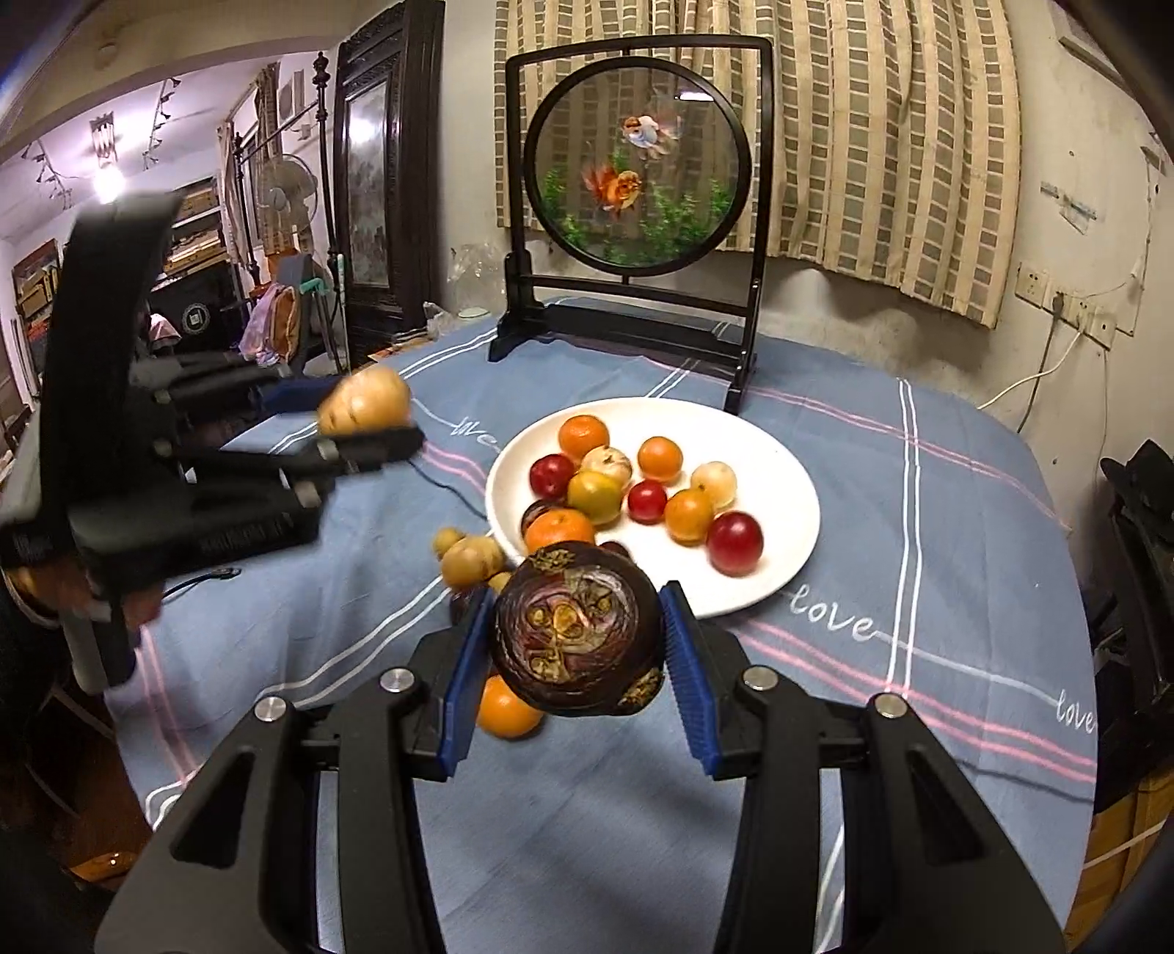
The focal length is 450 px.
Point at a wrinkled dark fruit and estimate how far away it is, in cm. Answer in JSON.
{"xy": [577, 643], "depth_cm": 9.7}
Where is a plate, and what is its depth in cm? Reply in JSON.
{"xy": [776, 492], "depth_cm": 34.4}
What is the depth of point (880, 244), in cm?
72.9
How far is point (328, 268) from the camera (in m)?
1.709
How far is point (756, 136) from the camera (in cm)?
71.4
